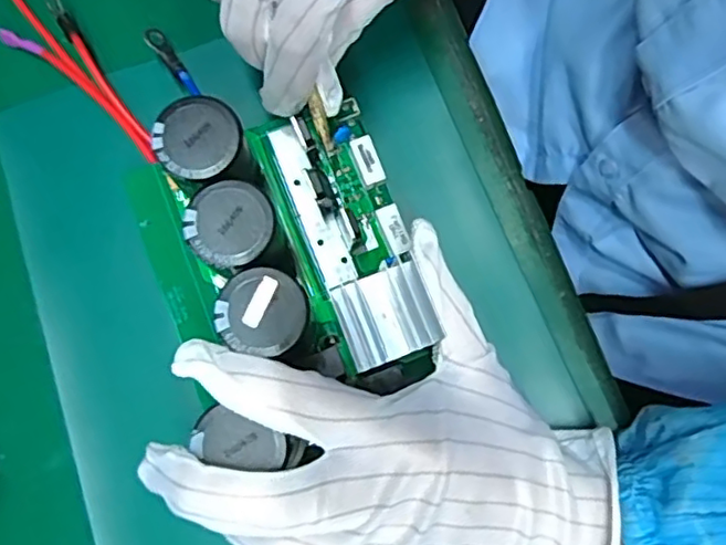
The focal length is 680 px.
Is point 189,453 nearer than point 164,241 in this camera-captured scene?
Yes

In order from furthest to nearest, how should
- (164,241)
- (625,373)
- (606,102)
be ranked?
(625,373) > (606,102) > (164,241)

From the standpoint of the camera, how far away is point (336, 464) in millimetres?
233

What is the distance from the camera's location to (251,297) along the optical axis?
248 millimetres

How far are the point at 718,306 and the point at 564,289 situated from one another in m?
0.121

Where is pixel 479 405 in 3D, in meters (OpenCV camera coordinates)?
(0.043, 0.050, 0.257)

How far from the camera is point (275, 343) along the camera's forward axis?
246 millimetres

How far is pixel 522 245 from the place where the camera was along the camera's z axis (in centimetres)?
32.1

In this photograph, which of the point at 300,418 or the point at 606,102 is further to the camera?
the point at 606,102

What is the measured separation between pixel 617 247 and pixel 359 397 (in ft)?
0.848

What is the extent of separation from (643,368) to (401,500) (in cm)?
25.1

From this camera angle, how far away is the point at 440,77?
33.7 centimetres

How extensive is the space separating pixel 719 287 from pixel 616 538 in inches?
7.39

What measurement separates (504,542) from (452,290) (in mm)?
94

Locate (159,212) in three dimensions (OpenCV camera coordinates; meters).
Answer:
(-0.091, -0.027, 0.306)

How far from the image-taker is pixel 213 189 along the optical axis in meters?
0.255

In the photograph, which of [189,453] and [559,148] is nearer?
[189,453]

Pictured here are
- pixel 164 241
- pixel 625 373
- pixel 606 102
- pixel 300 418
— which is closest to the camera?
pixel 300 418

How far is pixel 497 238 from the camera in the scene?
0.322m

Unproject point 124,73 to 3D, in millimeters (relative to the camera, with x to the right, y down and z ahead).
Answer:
(-120, -100, 340)

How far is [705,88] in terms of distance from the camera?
0.257 m

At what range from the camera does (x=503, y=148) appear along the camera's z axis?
336mm

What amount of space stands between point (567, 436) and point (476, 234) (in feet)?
0.324
